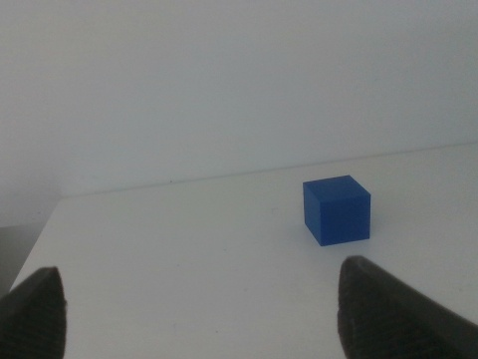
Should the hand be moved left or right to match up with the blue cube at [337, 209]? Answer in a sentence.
With the gripper as reference, the blue cube at [337, 209] sits to the right.
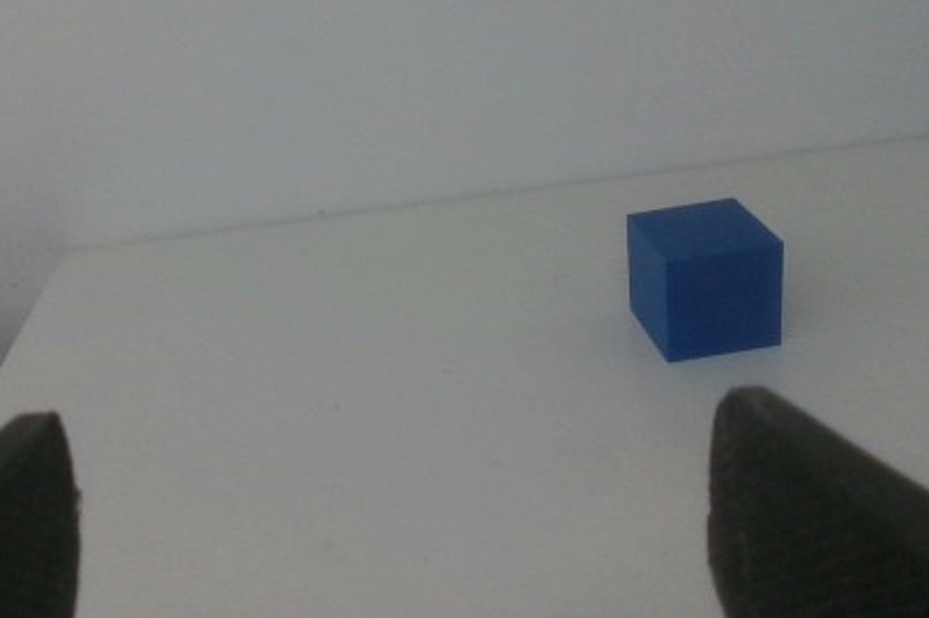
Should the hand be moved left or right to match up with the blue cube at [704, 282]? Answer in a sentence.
With the gripper as reference, the blue cube at [704, 282] sits to the right.
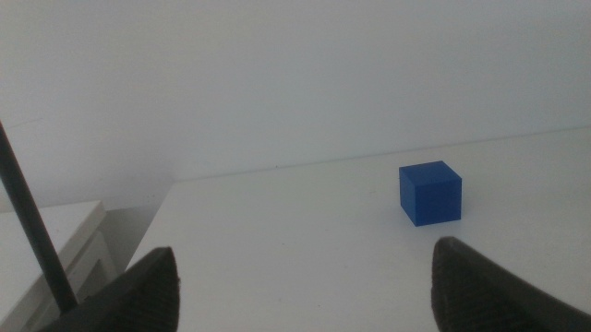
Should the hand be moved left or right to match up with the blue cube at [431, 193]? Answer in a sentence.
With the gripper as reference, the blue cube at [431, 193] sits to the right.
